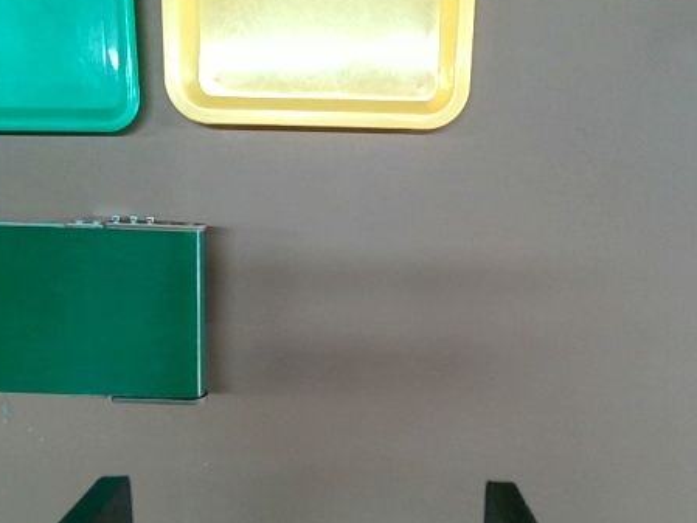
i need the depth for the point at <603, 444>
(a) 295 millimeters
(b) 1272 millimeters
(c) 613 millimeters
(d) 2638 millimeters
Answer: c
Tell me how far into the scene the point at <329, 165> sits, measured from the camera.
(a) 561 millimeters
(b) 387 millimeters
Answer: a
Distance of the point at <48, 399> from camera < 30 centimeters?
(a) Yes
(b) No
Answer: b
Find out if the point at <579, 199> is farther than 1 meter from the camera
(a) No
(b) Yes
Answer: a
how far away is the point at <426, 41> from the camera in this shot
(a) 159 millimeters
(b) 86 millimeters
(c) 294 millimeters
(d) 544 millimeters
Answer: d
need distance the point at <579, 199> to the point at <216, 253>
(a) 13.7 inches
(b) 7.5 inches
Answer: a
